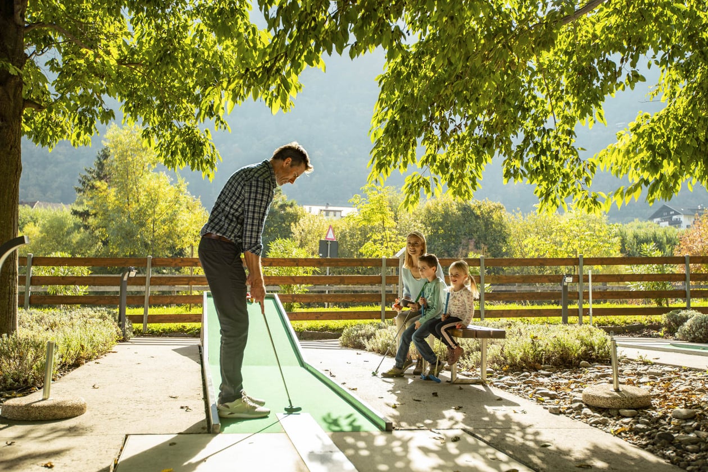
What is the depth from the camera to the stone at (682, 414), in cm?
439.1
